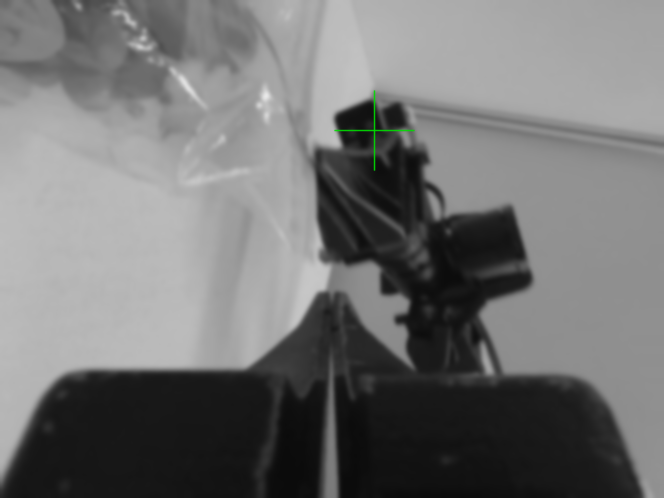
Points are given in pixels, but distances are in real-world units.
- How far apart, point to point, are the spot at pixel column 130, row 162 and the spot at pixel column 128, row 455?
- 0.228 m
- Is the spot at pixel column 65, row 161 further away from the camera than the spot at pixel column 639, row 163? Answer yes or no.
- no
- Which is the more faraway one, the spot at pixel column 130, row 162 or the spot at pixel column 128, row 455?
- Probably the spot at pixel column 130, row 162.
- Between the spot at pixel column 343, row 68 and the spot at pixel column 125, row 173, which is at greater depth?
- The more distant is the spot at pixel column 343, row 68.
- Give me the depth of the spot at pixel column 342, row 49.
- Roughly 0.580 m from the viewpoint.
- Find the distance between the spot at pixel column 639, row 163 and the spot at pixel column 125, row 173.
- I'd say 0.937 m.
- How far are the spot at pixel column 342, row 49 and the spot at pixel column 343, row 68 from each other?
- roughly 0.030 m
